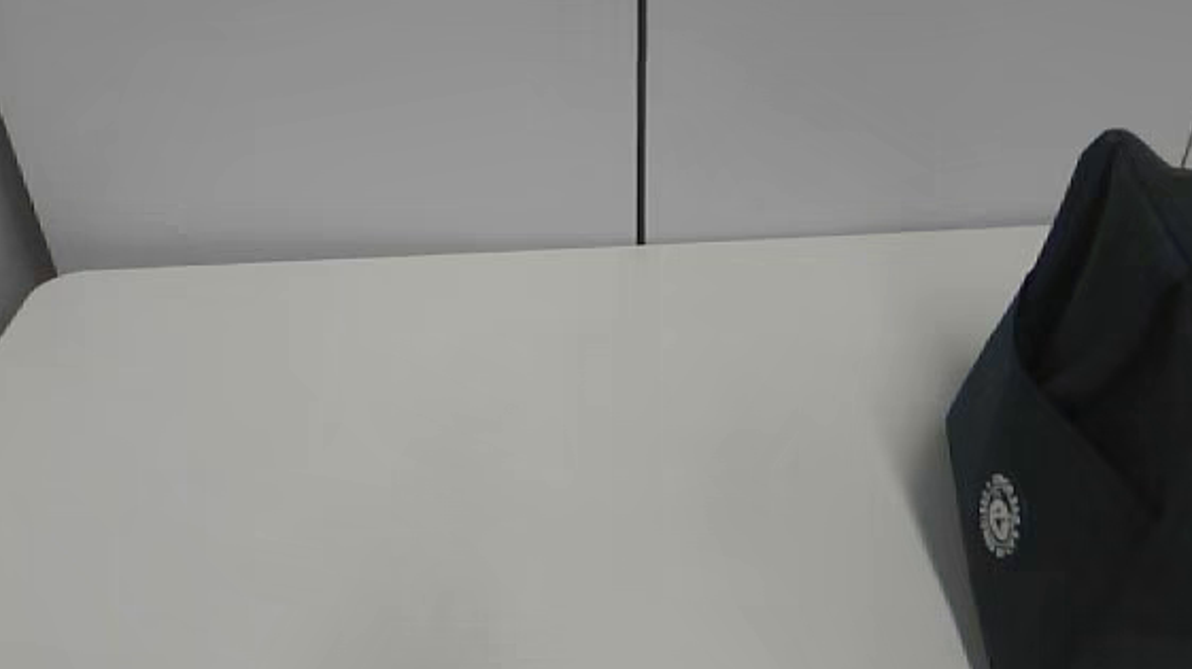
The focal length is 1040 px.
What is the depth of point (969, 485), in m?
0.461
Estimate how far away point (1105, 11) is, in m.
0.663
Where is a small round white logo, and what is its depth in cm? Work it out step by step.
Pixel: (1001, 517)
Edges: (999, 474), (999, 557)
Size in pixels = 557 − 474 = 83 px
Real size ≈ 3.3 cm
Distance = focal length × real size ÷ size in pixels = 1040 × 3.3 ÷ 83 = 41.3 cm
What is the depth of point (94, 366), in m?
0.580
